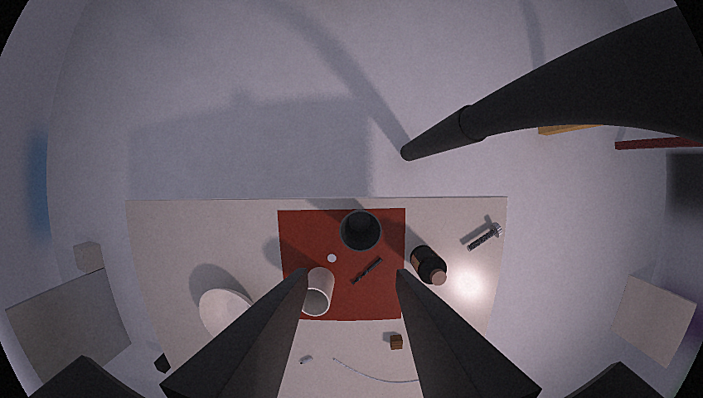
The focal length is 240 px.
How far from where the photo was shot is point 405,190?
3.911ft

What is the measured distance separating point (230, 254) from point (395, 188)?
0.87m

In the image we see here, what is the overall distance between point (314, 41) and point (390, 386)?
1.62 metres

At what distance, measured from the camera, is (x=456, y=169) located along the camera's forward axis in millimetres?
1176

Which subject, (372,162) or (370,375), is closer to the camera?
(370,375)

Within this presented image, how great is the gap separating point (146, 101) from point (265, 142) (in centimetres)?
113.0

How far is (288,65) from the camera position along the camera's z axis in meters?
1.14

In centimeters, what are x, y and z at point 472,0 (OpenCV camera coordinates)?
(83.5, -136.5, 105.9)

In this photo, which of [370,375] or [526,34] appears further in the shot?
[526,34]

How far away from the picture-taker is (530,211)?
46.75 inches

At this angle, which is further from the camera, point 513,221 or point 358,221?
point 513,221

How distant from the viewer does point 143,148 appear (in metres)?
1.20

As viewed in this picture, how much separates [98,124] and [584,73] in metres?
2.81

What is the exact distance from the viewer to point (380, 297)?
1.749ft

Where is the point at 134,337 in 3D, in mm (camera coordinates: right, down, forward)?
(-2227, 1427, 1377)

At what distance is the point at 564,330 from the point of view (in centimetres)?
127.5

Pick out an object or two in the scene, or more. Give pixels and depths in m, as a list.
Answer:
- cube [396, 342]: 0.515 m
- bolt [482, 239]: 0.493 m
- coin [332, 258]: 0.524 m
- bowl [221, 308]: 0.540 m
- cup [360, 230]: 0.515 m
- mug [315, 298]: 0.495 m

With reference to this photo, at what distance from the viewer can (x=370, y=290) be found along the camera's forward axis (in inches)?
20.94
